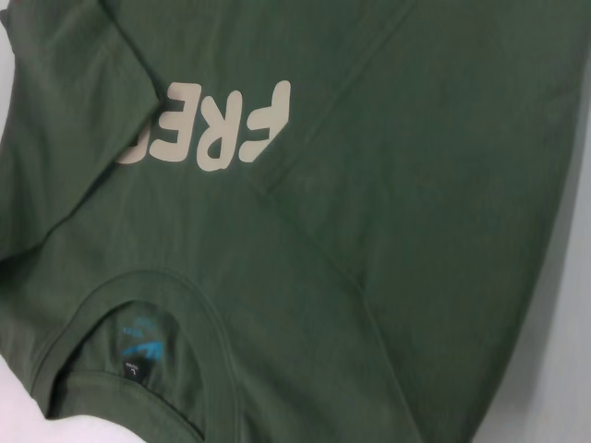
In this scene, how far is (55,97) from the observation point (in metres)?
0.456

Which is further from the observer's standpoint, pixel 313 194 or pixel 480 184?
pixel 313 194

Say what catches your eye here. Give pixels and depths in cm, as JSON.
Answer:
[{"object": "shirt", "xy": [416, 185], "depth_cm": 27.1}, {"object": "lettering", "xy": [213, 129], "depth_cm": 35.5}]

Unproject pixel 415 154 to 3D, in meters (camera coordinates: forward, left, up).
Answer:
(0.274, -0.056, 0.034)

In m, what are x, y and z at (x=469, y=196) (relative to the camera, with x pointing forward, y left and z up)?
(0.255, -0.077, 0.012)

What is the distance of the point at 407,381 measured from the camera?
10.17 inches

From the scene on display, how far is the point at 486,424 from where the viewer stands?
0.236 m

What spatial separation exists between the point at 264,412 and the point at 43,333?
205 mm

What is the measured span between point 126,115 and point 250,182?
0.130 metres

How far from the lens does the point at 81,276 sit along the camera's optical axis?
0.404m

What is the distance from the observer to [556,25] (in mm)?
247

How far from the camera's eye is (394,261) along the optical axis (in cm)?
27.1

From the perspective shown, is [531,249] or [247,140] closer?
[531,249]

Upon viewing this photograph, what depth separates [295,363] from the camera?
292 mm

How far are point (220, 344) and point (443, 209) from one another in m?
0.150

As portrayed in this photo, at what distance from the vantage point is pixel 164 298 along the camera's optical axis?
35.5 cm

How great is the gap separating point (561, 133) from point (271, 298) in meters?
0.164

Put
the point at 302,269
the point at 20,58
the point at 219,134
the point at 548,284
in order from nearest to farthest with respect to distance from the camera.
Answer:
the point at 548,284 → the point at 302,269 → the point at 219,134 → the point at 20,58
